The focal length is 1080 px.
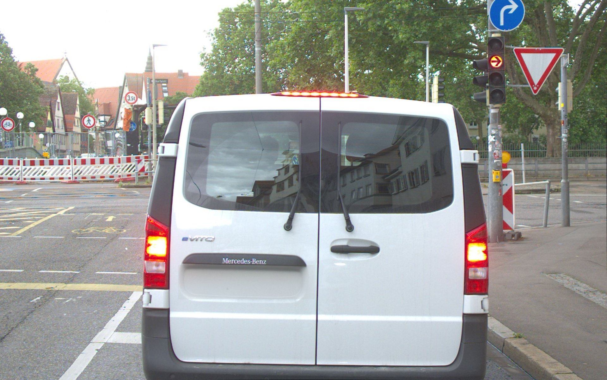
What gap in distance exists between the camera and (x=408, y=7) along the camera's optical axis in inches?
1631

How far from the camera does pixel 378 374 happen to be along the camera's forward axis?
5441 mm

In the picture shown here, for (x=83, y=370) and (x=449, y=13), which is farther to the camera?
(x=449, y=13)

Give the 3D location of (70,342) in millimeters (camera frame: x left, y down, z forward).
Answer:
(1876, 1264, 8819)

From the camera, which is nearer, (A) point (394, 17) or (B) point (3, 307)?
(B) point (3, 307)

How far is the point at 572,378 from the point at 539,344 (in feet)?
4.28

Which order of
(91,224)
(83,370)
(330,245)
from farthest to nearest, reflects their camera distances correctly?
(91,224) → (83,370) → (330,245)

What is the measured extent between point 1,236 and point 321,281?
1343 cm

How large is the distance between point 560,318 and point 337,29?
130ft

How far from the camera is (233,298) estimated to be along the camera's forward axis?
542 centimetres

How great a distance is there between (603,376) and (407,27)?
35.0 metres

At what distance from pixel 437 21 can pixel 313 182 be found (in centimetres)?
4018

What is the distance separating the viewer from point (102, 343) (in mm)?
8838

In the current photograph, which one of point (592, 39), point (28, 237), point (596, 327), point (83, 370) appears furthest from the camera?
point (592, 39)

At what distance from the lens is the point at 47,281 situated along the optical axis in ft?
41.3

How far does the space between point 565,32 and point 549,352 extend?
42.7 m

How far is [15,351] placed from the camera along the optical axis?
8465 millimetres

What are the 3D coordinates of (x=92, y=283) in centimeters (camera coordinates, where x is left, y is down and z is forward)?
(239, 111, 1241)

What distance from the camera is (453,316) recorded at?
18.0ft

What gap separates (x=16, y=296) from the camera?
11322 millimetres

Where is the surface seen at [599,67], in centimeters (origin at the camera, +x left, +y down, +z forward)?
(-1345, -530, 4884)

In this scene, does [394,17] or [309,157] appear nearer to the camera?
[309,157]

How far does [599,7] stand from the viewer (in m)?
48.7
